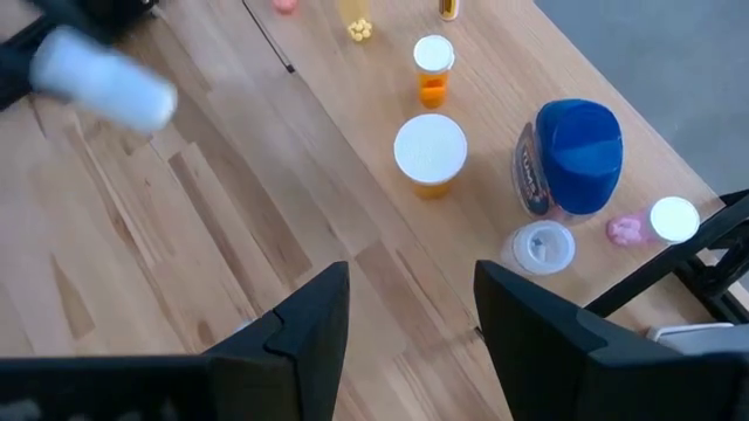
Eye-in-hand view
Suppose the image is rotated 180 degrees. Which of the broad white lid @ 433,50 or the white cap @ 430,146 would end up nearer the top edge?
The white cap
Using screen coordinates where y increases downward, is the dy needed to move a cursor from the white cap @ 430,146 to the white bottle @ 540,246 negative or positive?
Positive
If a wipe transition reveals the image starting from the left edge, is the gripper revealed after or before the white bottle @ 540,246?
Before
If this photo were placed immediately to the right of another photo, would the white bottle @ 540,246 be closer to the join than to this photo's outer edge?
No
